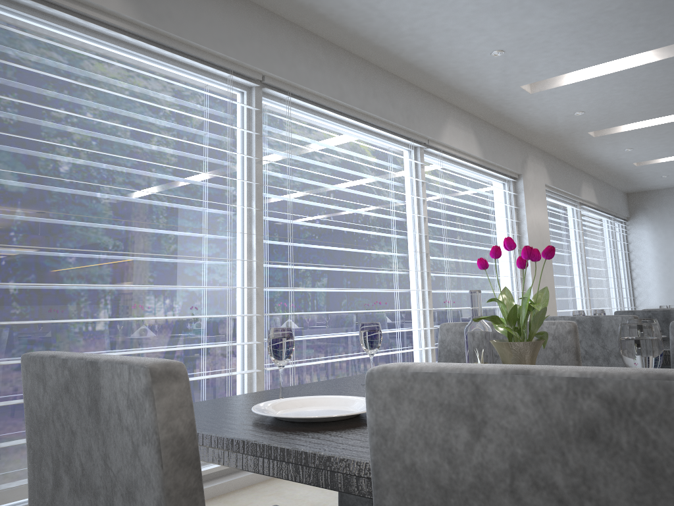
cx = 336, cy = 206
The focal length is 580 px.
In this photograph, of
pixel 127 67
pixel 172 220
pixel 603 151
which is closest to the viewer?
pixel 127 67

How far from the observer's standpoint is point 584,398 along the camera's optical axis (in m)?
0.36

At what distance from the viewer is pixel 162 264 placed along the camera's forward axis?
2.75 metres

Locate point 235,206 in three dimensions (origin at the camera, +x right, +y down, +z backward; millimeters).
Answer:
(-550, -3, -3145)

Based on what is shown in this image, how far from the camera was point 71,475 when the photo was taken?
0.68m

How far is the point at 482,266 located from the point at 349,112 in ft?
9.58

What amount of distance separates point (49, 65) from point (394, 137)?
97.8 inches

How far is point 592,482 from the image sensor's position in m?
0.36

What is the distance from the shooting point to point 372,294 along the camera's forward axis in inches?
157

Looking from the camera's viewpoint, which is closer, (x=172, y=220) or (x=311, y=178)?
(x=172, y=220)

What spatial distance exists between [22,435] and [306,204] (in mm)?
1926

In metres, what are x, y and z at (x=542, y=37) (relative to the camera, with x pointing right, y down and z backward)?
(1.33, -1.10, -3.76)

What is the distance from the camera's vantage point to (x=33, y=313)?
89.6 inches

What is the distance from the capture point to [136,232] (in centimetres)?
267

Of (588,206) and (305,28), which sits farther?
(588,206)

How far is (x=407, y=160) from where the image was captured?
457 cm

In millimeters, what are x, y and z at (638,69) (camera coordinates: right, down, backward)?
(2239, -1022, -4326)

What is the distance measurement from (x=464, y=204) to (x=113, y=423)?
4834 mm

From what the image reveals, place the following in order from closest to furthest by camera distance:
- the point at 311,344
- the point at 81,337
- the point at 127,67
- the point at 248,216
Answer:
the point at 81,337 → the point at 127,67 → the point at 248,216 → the point at 311,344

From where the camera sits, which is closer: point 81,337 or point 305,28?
point 81,337

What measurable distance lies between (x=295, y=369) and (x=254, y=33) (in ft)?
6.24

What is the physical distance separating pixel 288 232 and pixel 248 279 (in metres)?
0.45

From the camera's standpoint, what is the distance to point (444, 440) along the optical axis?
42cm
